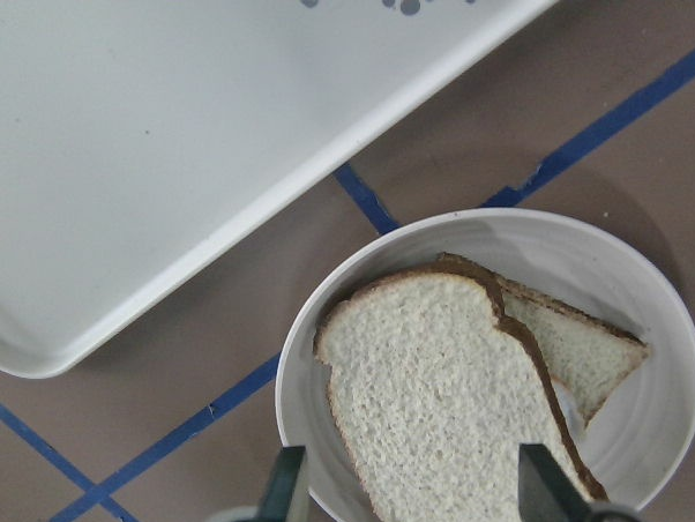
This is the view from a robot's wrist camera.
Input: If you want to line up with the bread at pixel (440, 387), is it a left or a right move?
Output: right
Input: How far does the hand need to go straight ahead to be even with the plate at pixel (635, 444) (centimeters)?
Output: 10.5
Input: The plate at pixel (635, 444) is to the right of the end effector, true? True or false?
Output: true
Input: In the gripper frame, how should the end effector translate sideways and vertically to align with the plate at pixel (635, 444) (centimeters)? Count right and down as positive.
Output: (12.0, 3.7)
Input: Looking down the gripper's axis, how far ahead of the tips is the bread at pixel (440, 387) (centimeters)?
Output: 8.0
